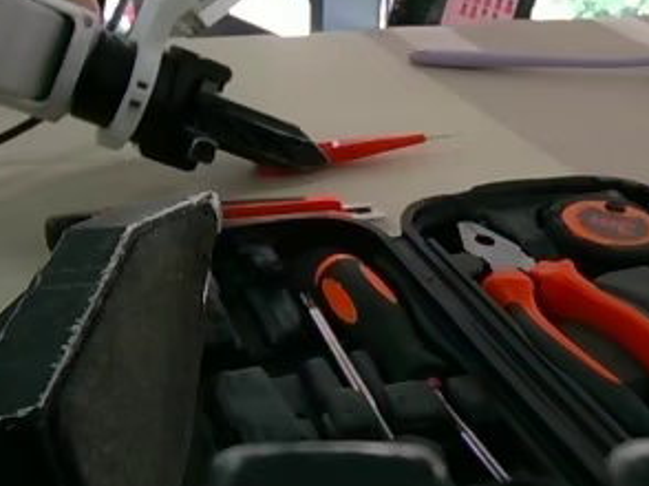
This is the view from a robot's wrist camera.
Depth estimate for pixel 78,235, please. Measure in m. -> 0.079 metres
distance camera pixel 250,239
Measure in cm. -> 37.8 centimetres
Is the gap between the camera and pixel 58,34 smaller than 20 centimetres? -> Nope
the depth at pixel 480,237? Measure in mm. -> 389 millimetres
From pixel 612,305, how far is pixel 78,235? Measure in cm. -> 28.0 centimetres
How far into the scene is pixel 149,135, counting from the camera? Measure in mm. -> 456 millimetres
